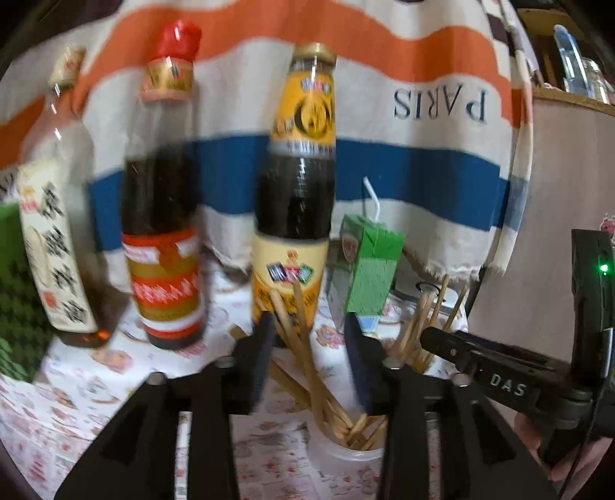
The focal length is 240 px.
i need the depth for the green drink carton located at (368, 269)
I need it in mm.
201mm
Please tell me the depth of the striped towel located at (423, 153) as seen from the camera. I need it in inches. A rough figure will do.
8in
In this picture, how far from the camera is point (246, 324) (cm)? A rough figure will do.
22cm
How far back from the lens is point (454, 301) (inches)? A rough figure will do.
11in
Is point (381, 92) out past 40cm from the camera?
No
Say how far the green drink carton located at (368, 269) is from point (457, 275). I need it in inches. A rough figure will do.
3in
